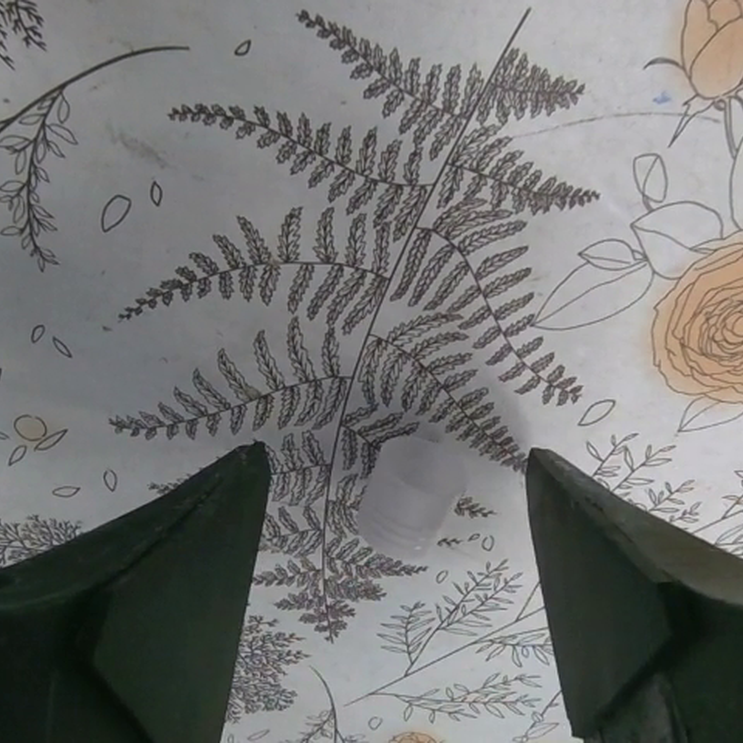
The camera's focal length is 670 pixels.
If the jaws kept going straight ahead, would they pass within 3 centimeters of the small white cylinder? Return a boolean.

true

